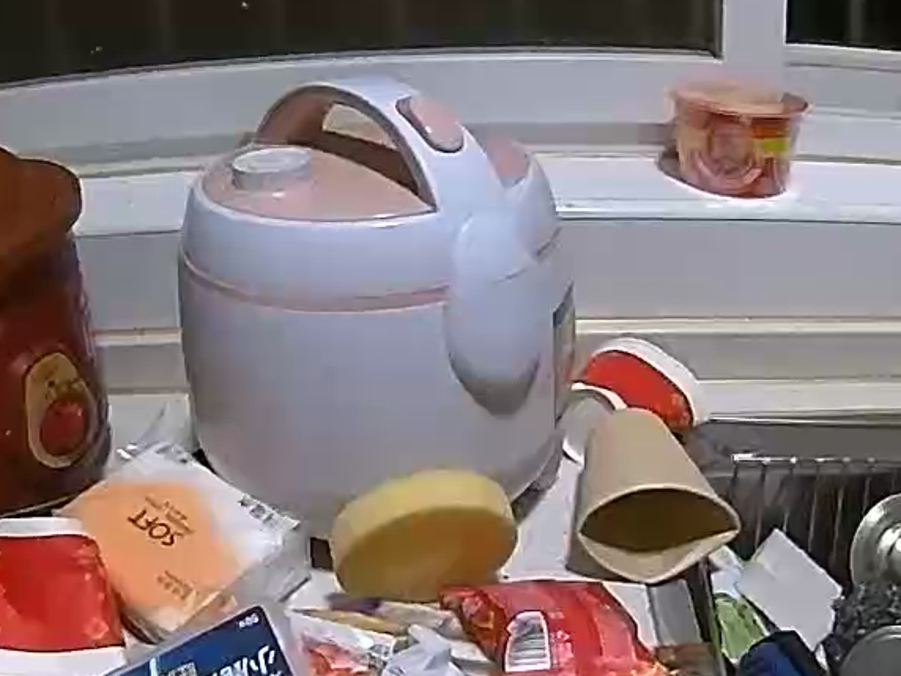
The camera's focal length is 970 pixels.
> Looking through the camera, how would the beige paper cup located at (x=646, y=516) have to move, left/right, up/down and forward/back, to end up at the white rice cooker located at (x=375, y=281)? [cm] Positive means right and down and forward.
(-14.4, -11.2, -7.2)
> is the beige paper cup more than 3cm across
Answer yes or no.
Yes
